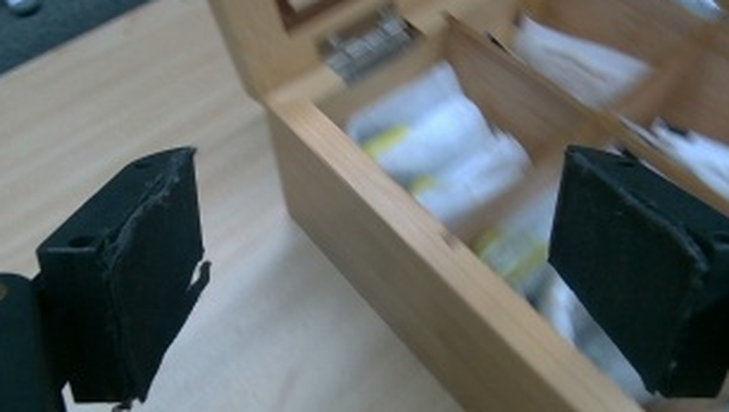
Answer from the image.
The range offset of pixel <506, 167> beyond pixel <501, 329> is 6 cm.
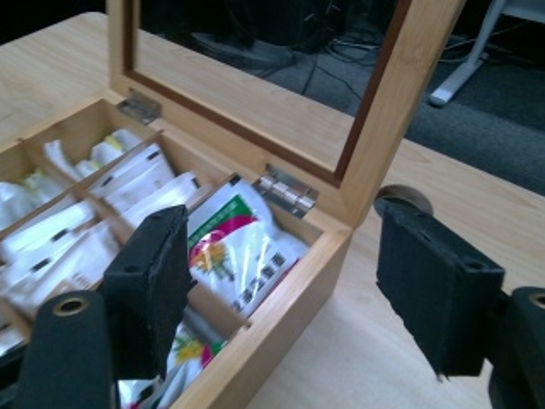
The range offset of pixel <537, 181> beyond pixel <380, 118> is 110 cm.
